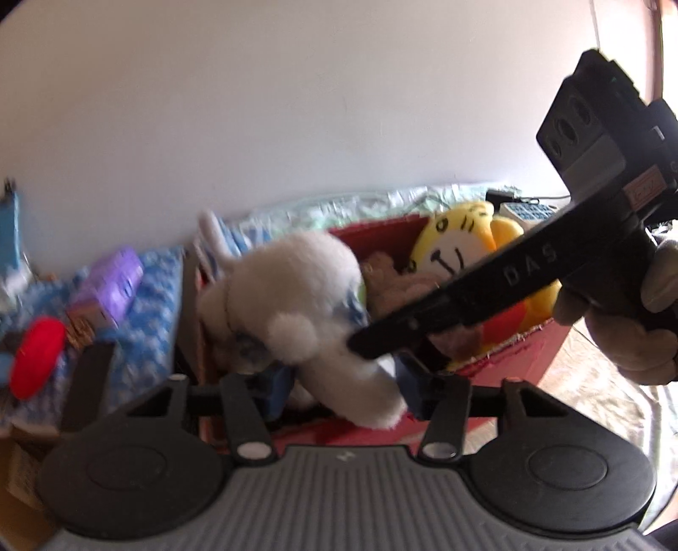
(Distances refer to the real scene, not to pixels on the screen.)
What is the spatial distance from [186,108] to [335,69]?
309mm

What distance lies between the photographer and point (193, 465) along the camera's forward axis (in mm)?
48

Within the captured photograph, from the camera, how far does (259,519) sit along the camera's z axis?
38 millimetres

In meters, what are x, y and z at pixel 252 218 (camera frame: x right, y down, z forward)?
(-0.201, -0.131, 0.625)

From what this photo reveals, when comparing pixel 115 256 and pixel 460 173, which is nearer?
pixel 115 256

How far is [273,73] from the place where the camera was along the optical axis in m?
0.51

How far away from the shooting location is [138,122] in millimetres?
473

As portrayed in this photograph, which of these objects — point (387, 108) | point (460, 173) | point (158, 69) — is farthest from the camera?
point (460, 173)

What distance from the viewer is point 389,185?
0.71m

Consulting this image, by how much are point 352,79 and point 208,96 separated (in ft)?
0.96

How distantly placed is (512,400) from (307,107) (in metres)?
0.64

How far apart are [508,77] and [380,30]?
36.5cm

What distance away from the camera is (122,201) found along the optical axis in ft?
1.80

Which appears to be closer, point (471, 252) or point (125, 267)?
point (471, 252)

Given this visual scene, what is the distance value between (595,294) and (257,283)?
165 millimetres

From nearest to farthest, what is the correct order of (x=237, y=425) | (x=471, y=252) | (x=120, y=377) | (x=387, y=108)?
1. (x=237, y=425)
2. (x=471, y=252)
3. (x=120, y=377)
4. (x=387, y=108)

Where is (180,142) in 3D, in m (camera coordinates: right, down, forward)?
(-0.343, -0.284, 0.530)

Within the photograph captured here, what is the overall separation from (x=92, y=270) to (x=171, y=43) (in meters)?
0.45

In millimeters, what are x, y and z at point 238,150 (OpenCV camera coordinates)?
(-227, -269, 578)

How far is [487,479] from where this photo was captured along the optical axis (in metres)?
0.05

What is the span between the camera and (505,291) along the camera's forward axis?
0.09 m

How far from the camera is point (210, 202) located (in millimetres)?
620

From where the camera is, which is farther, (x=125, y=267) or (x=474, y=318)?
(x=125, y=267)
